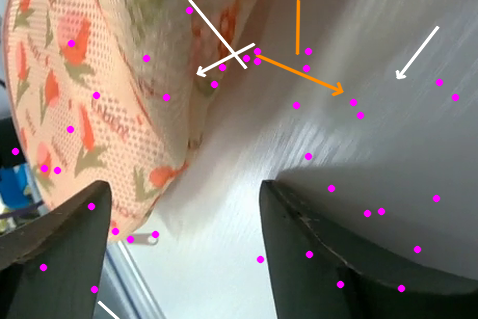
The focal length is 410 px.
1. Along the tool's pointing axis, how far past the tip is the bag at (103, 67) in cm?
3.8 cm.
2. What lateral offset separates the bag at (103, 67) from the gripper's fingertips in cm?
Left 3.1 cm.
